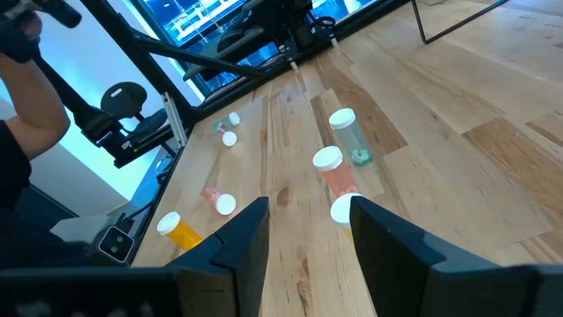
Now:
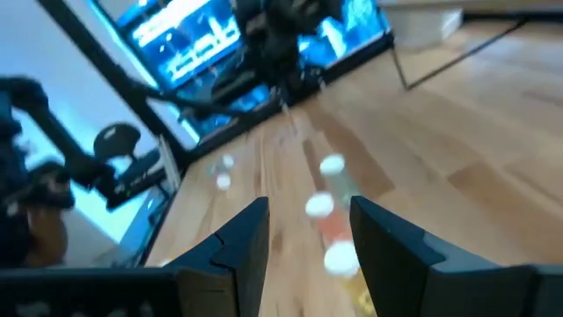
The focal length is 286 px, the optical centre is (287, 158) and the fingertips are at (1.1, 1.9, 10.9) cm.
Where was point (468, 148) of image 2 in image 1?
[487, 104]
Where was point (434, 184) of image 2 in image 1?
[449, 141]
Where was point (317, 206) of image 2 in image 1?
[325, 159]
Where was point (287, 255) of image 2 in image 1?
[292, 209]
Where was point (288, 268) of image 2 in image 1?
[292, 220]
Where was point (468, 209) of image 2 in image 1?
[484, 166]
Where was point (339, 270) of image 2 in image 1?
[345, 222]
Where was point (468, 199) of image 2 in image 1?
[485, 156]
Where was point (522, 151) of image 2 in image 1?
[547, 106]
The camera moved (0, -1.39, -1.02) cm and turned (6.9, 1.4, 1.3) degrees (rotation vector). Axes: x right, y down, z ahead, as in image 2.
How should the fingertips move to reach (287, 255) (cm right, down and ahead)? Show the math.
Match in image 1: (292, 209)
Lens distortion: small
Corrected for the turn = (292, 209) rotated by (-6.9, -1.4, -1.3) degrees = (287, 245)
Disparity in y = 245 - 255 = -10 px
Pixels from centre = 245 - 158 = 87 px
Depth = (focal length * move down - pixels from centre * move ahead) / disparity = (286 * (-1.39) - 87 * (-1.02)) / (-10) = (-397.54 - (-88.74)) / (-10) = -308.8 / (-10) = 30.9 cm
Right of the camera = (x - centre x) * depth / focal length = (287 - 287) * 30.9 / 286 = 0.0 cm
Down from the camera = (y - centre y) * depth / focal length = (255 - 158) * 30.9 / 286 = 10.5 cm
Offset = (right, down, depth) - fingertips = (0.0, 10.5, 30.9) - (1.1, 1.9, 10.9) = (-1.1, 8.6, 20.0) cm
Between the fingers? no
